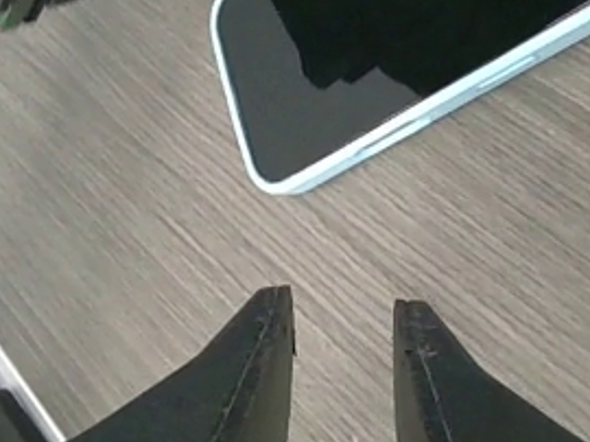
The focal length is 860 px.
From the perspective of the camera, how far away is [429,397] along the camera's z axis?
0.313ft

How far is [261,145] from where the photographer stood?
274 millimetres

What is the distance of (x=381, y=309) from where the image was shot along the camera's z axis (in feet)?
0.846

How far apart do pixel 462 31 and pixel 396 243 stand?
0.214 feet

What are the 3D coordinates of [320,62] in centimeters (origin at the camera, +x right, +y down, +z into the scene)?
(0.8, -4.8, 25.8)

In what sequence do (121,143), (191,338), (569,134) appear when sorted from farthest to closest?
(121,143)
(191,338)
(569,134)

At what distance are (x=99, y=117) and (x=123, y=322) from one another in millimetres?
84

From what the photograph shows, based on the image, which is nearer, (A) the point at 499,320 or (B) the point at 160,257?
(A) the point at 499,320

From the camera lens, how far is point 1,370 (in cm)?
41.3

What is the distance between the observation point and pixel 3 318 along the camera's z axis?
16.16 inches

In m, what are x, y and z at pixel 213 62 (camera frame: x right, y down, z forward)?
(-0.029, -0.056, 0.307)

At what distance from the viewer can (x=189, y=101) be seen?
31.6 cm

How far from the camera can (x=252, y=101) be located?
27.6cm

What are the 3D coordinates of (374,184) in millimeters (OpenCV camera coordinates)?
(24, -11, 259)

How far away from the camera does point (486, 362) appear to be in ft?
0.764

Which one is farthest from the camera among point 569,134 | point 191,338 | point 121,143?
point 121,143

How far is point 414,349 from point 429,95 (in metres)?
0.133

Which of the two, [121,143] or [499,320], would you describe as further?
[121,143]

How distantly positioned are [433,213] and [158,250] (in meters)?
0.126

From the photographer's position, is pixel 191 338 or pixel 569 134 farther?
pixel 191 338

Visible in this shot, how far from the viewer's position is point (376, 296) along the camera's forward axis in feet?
0.849

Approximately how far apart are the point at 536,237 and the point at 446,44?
0.187 ft

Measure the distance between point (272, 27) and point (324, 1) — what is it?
22 mm
